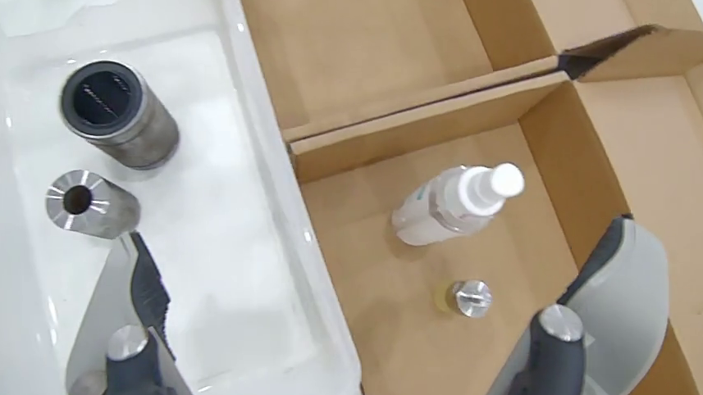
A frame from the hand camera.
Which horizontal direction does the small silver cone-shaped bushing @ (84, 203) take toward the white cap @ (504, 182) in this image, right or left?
Right.

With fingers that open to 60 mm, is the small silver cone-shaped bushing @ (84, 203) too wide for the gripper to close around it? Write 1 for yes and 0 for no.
0

